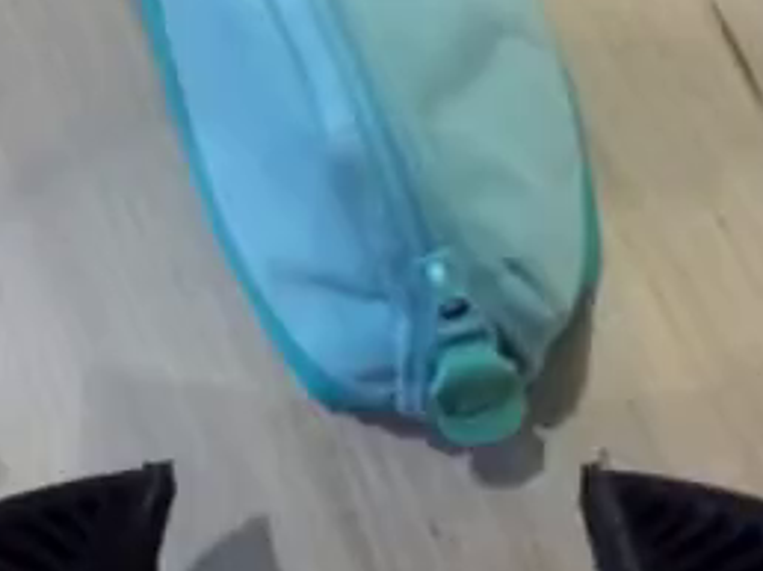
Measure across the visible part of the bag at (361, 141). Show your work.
Physical size: about 8.2 cm
Edge pixels: (201, 192), (565, 77)
Size in pixels = sqrt((565 - 201)^2 + (192 - 77)^2) = 382 px
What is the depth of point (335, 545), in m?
0.26
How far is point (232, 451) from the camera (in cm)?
26.7
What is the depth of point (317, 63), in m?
0.18
